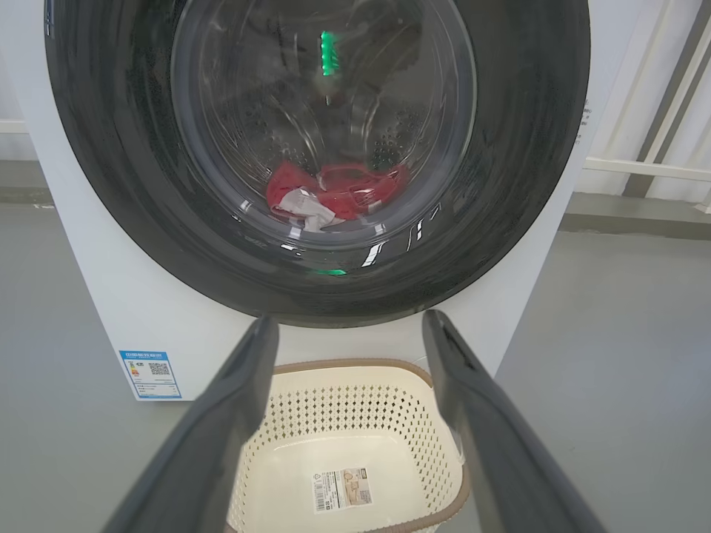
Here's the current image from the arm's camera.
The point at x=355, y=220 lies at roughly 47 cm from the camera.
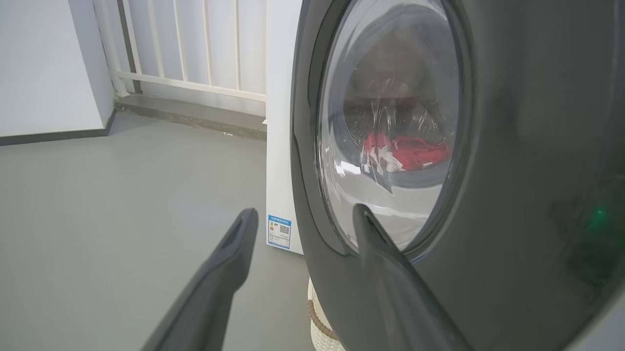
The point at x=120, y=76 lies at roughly 131 cm from the camera.
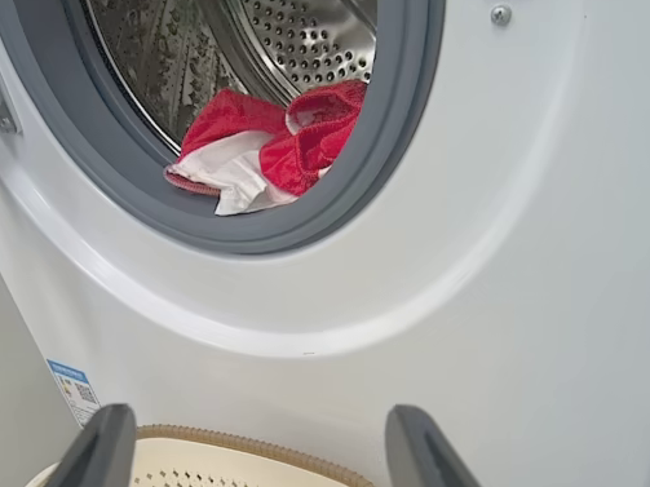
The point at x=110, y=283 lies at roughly 52 cm from the camera.
